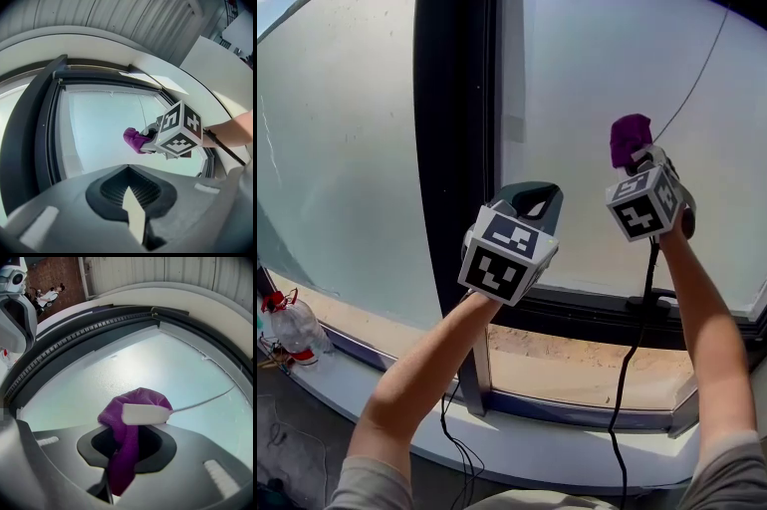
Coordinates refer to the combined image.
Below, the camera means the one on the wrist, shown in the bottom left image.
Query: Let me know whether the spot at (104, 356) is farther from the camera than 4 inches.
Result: yep
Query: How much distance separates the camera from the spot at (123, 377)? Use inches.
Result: 7.2 inches or so.
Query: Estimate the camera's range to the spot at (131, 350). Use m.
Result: Estimated at 0.236 meters.
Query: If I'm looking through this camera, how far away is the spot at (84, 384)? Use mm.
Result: It's about 181 millimeters away.
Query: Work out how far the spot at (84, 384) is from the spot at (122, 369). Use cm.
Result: My estimate is 10.9 centimeters.
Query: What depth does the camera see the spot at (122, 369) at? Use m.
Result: 0.196 meters.
